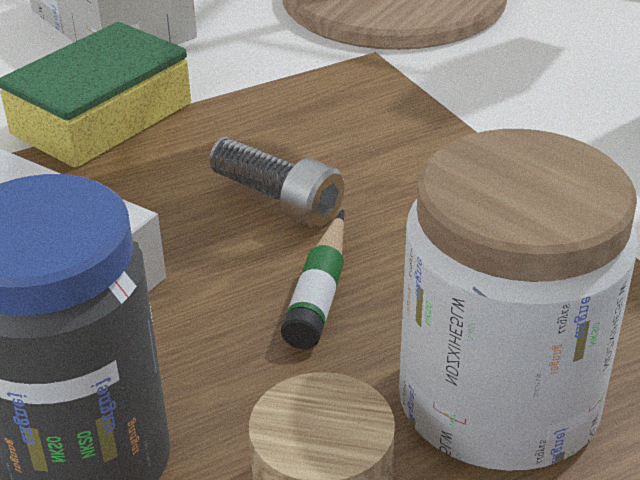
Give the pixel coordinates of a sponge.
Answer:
(95, 92)

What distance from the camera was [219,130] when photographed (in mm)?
595

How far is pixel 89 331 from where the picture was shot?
329 millimetres

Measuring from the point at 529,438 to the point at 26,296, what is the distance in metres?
0.184

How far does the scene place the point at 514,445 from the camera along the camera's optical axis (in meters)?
0.385

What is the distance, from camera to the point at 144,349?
357 millimetres

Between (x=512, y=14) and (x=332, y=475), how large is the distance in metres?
0.437

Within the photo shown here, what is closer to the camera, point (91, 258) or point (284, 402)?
point (91, 258)

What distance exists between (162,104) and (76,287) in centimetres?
29.2

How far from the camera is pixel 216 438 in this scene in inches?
16.36

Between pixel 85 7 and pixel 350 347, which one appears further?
pixel 85 7

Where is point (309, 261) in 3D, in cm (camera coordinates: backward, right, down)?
(-47.7, -0.5, 1.0)

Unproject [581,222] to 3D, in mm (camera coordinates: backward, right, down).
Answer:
(-345, 85, -6)

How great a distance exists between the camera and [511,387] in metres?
0.367

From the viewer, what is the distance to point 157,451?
385mm

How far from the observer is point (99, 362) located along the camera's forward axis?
338 millimetres

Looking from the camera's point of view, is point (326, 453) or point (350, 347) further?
point (350, 347)

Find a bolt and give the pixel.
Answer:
(278,179)
